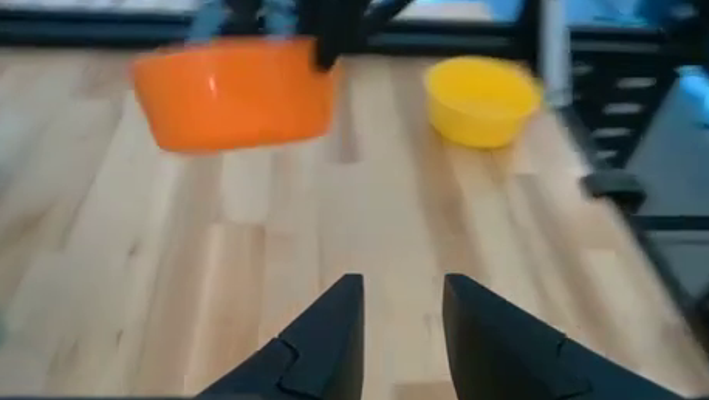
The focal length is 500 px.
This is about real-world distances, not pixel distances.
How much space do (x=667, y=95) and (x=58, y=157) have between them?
0.778 metres

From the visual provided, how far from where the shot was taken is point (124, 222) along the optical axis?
415mm

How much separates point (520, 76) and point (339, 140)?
0.680 ft

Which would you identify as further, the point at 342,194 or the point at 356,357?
the point at 342,194

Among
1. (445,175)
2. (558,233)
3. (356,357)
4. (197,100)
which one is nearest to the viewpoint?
(356,357)

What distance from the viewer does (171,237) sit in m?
0.406

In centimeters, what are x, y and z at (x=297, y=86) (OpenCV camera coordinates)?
(-2.8, -5.6, 25.2)

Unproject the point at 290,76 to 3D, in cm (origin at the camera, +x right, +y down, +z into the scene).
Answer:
(-3.1, -6.0, 24.8)

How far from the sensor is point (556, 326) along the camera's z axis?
364 millimetres

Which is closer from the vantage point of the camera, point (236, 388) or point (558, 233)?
point (236, 388)

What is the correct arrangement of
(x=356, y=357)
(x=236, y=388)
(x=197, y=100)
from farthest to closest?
1. (x=197, y=100)
2. (x=356, y=357)
3. (x=236, y=388)

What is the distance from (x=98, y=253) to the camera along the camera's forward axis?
0.390m

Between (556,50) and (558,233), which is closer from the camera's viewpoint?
(558,233)

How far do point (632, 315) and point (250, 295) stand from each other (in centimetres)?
28.9

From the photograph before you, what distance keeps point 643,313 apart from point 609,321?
31mm

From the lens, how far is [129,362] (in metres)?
0.326

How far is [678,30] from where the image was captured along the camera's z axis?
0.681 m

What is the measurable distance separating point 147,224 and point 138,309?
0.086 meters

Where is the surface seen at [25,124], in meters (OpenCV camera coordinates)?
(-0.328, -0.075, 0.503)

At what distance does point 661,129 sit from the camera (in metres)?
2.279

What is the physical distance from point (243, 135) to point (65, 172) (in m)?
0.293

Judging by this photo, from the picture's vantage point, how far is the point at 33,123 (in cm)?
50.6

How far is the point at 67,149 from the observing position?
0.479m
